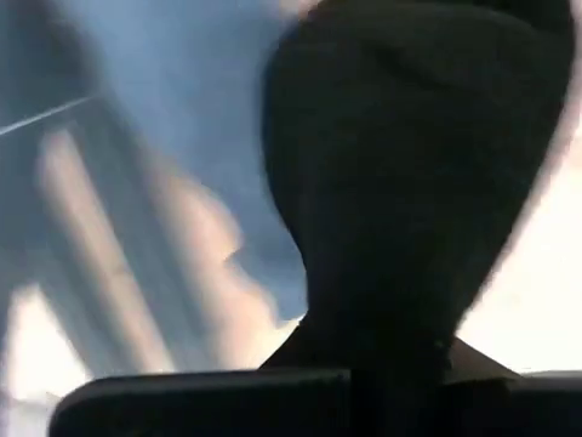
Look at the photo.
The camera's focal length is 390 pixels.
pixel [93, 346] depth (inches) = 12
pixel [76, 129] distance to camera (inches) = 9
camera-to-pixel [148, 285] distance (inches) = 10
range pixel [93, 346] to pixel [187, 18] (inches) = 9
